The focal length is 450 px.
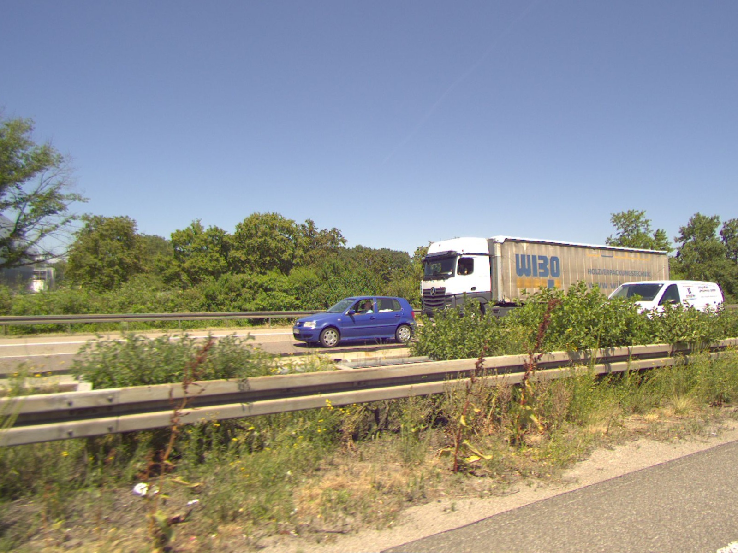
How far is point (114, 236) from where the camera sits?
173ft

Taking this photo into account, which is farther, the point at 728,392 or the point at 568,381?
the point at 728,392

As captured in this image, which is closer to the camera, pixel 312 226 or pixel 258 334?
pixel 258 334

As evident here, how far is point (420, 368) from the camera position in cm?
420

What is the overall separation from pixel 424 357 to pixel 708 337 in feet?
14.7

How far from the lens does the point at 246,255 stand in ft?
188

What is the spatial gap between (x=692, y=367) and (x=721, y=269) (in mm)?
55198

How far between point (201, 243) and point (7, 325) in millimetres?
52124

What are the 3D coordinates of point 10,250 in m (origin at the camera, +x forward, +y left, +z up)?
(34.73, 25.96, 1.79)

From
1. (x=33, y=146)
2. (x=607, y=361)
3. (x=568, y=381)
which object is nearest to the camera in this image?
(x=568, y=381)

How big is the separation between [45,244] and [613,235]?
48.5 metres

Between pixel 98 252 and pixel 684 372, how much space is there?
179 feet

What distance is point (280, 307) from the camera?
2501cm

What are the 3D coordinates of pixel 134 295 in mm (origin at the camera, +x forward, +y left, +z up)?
(25390, 12608, -992)

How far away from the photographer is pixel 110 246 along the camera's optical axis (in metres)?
50.6

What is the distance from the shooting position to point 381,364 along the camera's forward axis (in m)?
4.62

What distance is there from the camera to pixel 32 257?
3440cm

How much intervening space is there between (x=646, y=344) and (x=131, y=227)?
59.1 meters

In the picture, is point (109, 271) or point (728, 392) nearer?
point (728, 392)

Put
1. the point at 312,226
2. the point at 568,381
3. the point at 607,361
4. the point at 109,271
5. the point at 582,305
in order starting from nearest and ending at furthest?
the point at 568,381 → the point at 607,361 → the point at 582,305 → the point at 109,271 → the point at 312,226

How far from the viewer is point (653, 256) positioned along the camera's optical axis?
85.3ft

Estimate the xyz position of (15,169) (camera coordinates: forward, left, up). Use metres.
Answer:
(32.90, 24.22, 7.04)

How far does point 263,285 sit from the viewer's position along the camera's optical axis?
1007 inches
